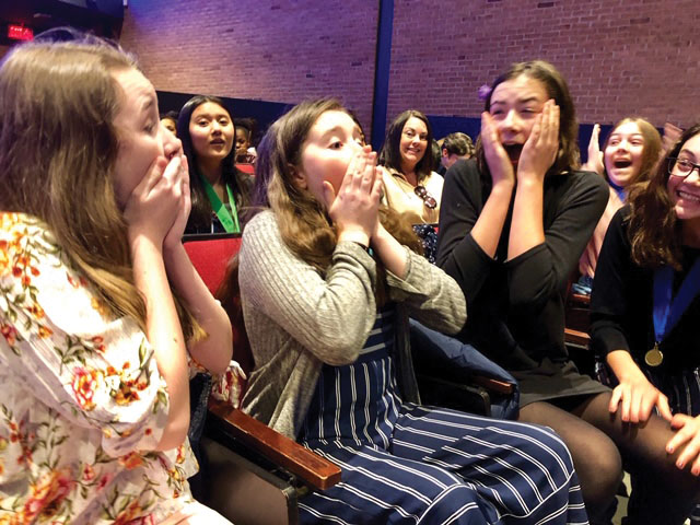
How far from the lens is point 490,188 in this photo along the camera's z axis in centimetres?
187

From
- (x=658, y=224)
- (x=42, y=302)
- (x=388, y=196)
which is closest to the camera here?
(x=42, y=302)

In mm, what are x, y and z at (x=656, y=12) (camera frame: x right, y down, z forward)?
(3163, -2576, 5855)

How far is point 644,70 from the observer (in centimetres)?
599

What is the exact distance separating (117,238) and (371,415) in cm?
80

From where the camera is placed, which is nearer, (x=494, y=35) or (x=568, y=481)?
(x=568, y=481)

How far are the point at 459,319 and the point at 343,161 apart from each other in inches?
21.6

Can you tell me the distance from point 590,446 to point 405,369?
52cm

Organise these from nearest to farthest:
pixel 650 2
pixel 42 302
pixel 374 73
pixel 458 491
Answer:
pixel 42 302 < pixel 458 491 < pixel 650 2 < pixel 374 73

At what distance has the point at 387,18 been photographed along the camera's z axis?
7.88 metres

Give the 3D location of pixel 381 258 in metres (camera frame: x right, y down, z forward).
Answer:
(0.08, -0.01, 1.53)

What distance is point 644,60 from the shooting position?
19.6 ft

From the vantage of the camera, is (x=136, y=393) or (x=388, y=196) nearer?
(x=136, y=393)

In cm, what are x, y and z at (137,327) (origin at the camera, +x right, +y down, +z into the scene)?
(-35, 11, 93)

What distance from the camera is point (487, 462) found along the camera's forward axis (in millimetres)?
1330

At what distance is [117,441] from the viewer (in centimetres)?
88

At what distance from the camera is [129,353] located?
89cm

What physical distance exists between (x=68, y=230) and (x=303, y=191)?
0.73m

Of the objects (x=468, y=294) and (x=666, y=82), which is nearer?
(x=468, y=294)

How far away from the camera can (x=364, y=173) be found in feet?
4.68

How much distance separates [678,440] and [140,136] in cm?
148

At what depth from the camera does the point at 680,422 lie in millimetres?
1512

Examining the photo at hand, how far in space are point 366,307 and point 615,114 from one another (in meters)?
5.89
